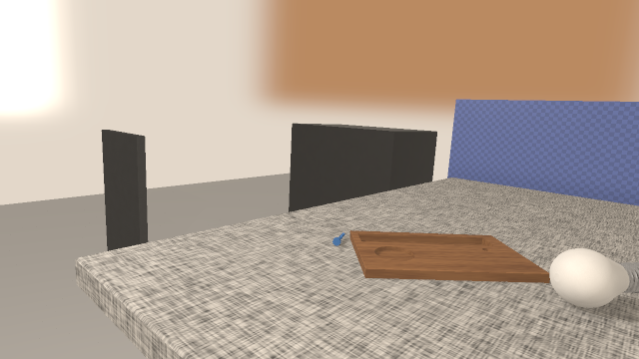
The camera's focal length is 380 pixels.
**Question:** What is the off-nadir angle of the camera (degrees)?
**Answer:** Roughly 80°

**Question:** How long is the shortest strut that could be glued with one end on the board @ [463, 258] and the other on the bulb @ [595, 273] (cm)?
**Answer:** Roughly 1.9cm

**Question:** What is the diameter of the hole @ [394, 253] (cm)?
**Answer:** Roughly 4.2cm

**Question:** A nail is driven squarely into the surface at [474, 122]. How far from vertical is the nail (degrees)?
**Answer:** Roughly 90°

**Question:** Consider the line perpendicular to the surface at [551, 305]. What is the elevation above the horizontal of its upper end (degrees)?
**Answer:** Roughly 90°

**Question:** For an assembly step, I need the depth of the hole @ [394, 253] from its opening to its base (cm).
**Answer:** Roughly 0.5cm

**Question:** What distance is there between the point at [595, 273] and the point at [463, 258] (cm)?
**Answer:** Roughly 11.6cm

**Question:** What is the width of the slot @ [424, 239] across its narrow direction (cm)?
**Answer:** Roughly 2.9cm

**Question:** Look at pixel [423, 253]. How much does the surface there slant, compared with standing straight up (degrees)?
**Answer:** Roughly 90°

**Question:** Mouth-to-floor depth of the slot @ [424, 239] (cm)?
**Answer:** Roughly 0.8cm

